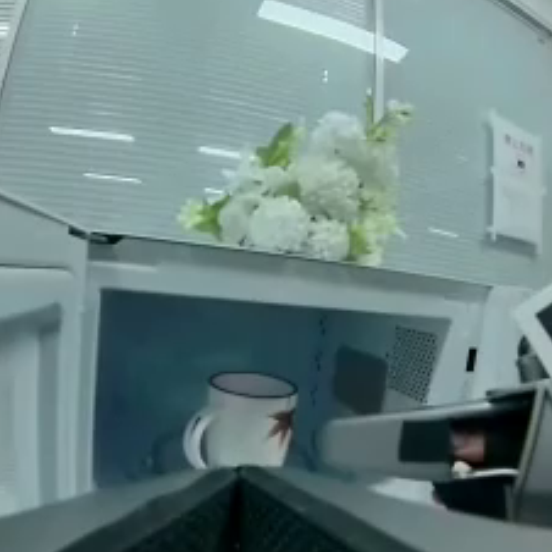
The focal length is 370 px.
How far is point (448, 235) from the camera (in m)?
1.11
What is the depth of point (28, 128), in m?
0.83
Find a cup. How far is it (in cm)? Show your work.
Position in the image: (247, 421)
Edges: (191, 420), (291, 420)
Size in the image = 291 - 191 = 100 px
Physical size ≈ 8.0 cm
Depth = focal length × physical size / size in the image = 370 × 8.0 / 100 = 29.6 cm
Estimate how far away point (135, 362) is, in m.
0.48
